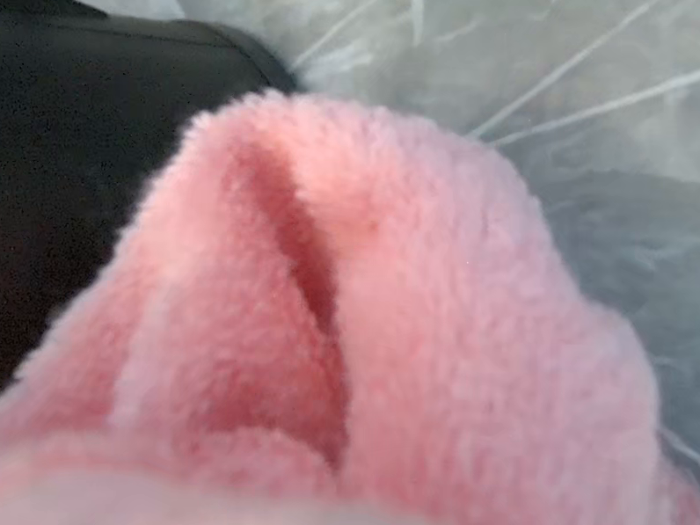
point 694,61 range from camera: 0.094 metres.
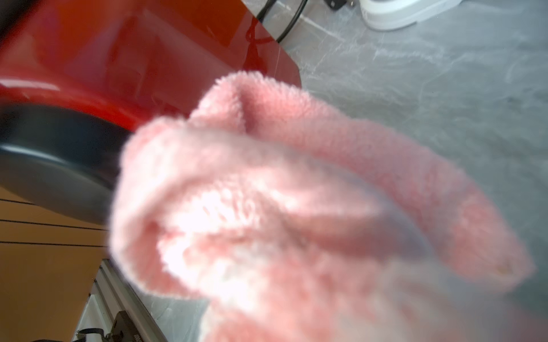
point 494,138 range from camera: 0.125 metres.
